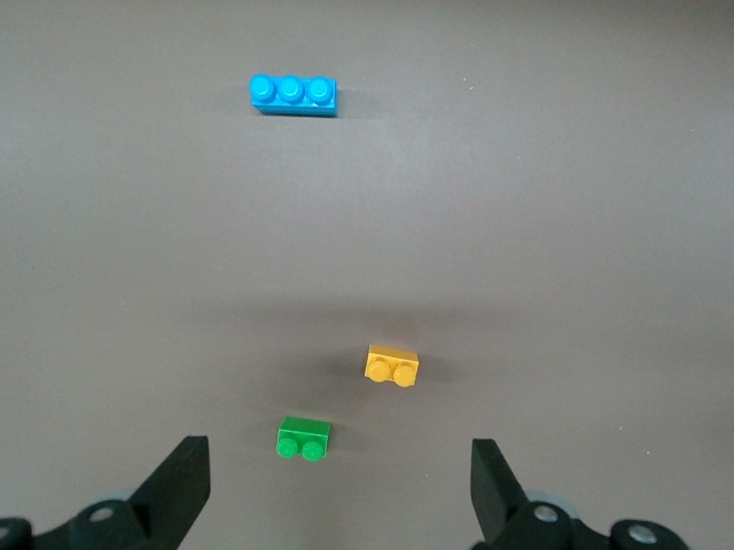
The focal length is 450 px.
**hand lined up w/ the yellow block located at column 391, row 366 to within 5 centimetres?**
No.

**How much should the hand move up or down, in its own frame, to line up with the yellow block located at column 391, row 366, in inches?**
2.9 inches down.

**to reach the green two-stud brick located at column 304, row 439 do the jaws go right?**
No.

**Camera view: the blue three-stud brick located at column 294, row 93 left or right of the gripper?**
Left.

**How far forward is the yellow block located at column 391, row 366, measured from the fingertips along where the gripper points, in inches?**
~14.6 inches.

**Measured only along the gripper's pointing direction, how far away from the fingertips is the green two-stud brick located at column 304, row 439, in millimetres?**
~374 millimetres.

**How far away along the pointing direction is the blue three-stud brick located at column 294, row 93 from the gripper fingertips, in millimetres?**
~343 millimetres.

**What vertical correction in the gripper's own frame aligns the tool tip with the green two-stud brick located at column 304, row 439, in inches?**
6.7 inches down.

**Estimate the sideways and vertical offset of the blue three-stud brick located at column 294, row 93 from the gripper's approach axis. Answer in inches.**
2.9 inches to the left / 9.4 inches up.

